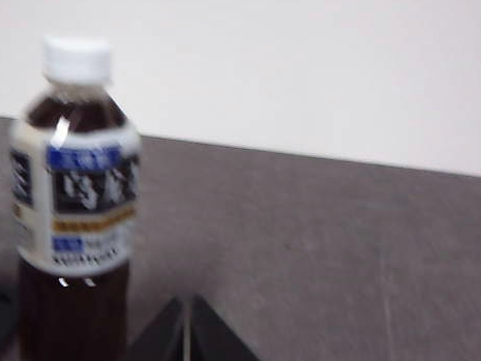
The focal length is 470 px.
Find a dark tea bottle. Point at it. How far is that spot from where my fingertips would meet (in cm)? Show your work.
Where the fingertips would meet: at (187, 312), depth: about 12.3 cm
Dark tea bottle: at (74, 222), depth: about 21.6 cm
Ahead = object depth - fingertip depth = 21.6 - 12.3 = 9.3 cm
Right of the fingertips: about -5.2 cm
Down from the fingertips: about -1.9 cm
Straight-line distance = sqrt(ahead^2 + right^2 + down^2) = sqrt(9.3^2 + (-5.2)^2 + (-1.9)^2) = 10.8 cm
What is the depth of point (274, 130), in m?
0.706
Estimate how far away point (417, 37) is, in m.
0.631
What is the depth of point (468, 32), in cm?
62.2
